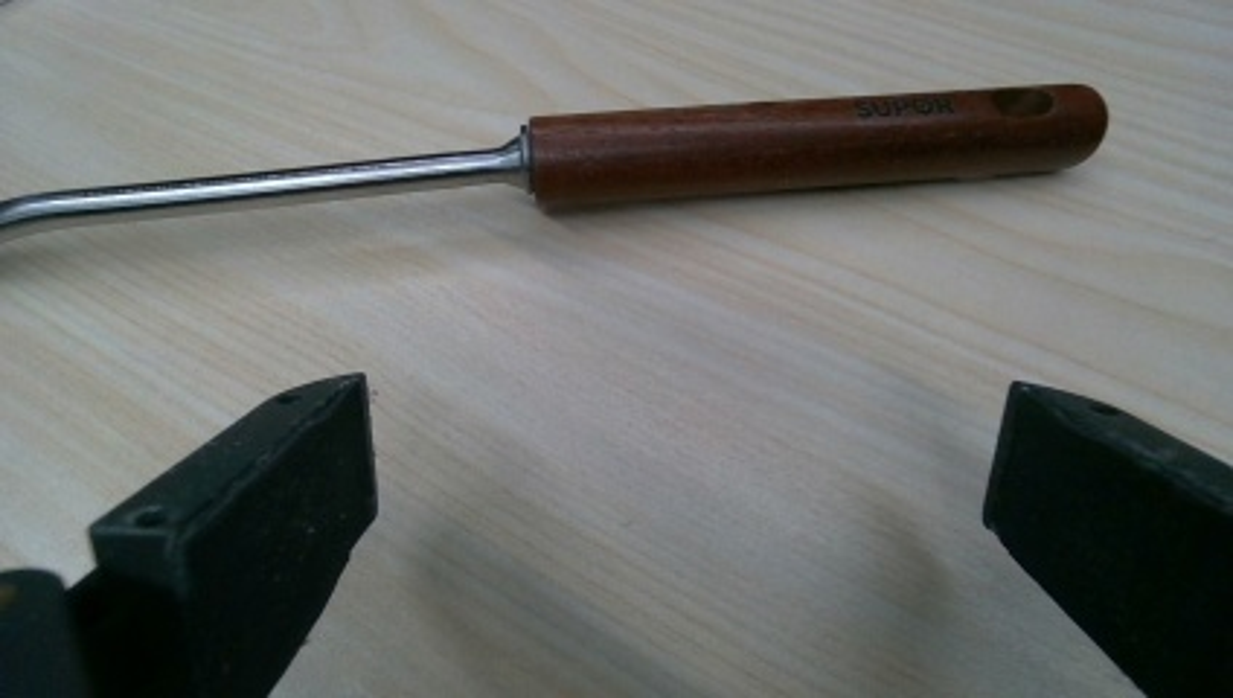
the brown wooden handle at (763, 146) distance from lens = 13 cm
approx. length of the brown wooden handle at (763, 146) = 12 cm
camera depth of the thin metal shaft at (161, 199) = 12 cm
